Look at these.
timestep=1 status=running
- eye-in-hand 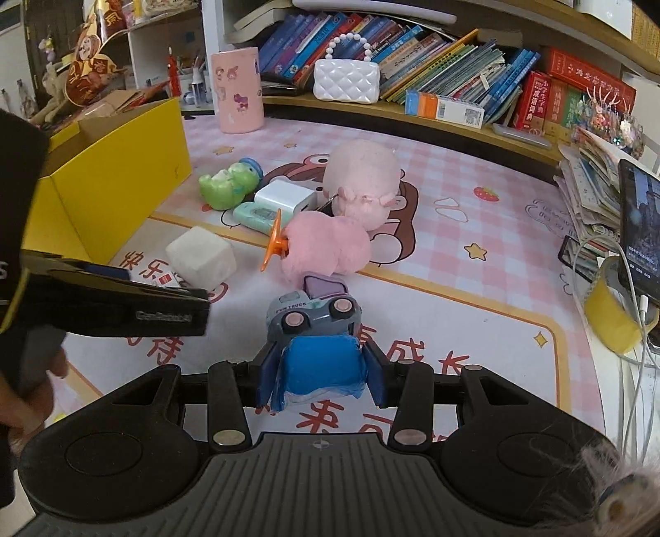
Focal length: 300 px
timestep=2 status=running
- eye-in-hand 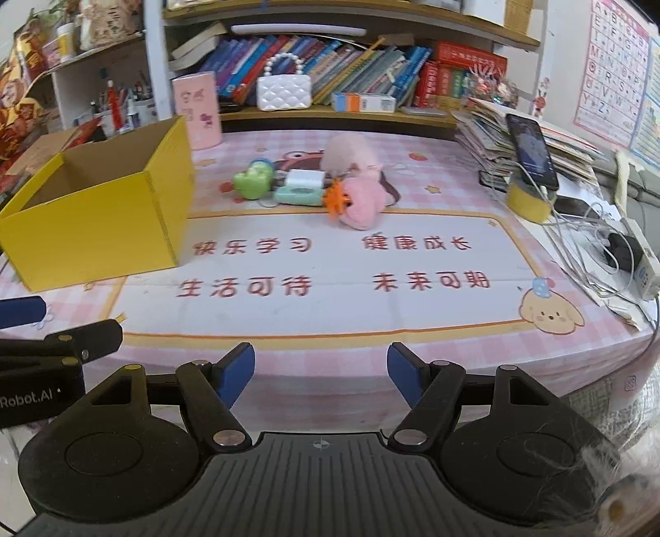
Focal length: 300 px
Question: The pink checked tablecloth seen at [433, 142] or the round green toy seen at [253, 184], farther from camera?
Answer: The pink checked tablecloth is the more distant one.

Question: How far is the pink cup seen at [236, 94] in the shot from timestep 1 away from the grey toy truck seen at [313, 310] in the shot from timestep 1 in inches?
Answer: The distance is about 18.0 in.

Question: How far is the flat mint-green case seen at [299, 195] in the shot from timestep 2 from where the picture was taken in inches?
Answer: About 15.5 in from the camera.

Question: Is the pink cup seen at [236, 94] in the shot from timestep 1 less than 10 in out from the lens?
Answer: nope

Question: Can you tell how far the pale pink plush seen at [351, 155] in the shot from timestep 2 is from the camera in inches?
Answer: The pale pink plush seen at [351, 155] in the shot from timestep 2 sits about 15.7 in away.

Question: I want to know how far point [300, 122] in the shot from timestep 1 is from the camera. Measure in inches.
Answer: I'd estimate 21.7 in.

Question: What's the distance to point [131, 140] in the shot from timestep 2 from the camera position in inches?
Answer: Somewhere near 14.8 in.

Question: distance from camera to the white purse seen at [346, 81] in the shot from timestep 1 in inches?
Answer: Depth: 19.3 in.

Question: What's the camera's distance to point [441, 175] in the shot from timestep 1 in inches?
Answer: I'd estimate 15.6 in.

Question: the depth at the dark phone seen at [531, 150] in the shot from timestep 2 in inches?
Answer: Looks like 15.7 in.

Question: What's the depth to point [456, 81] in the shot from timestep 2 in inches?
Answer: Depth: 26.4 in.

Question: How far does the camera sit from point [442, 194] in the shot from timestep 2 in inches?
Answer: Approximately 17.5 in.

